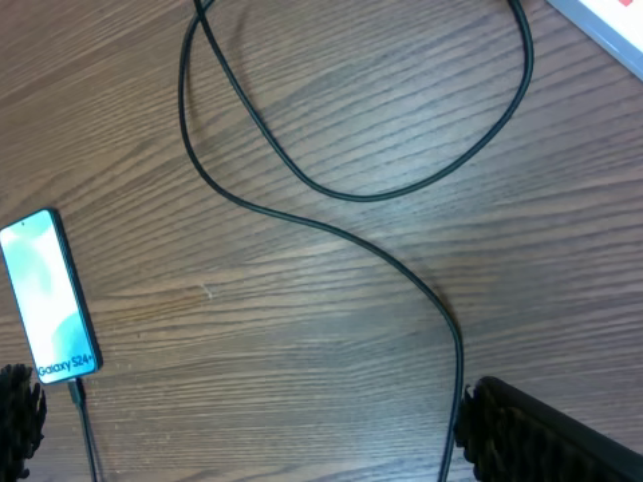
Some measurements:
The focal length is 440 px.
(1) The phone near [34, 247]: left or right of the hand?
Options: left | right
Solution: left
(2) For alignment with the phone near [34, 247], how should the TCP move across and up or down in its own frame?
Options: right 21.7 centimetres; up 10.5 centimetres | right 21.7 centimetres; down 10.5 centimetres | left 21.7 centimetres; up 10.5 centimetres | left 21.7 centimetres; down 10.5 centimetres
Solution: left 21.7 centimetres; down 10.5 centimetres
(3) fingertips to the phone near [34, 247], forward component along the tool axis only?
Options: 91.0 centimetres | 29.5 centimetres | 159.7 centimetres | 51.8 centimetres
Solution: 29.5 centimetres
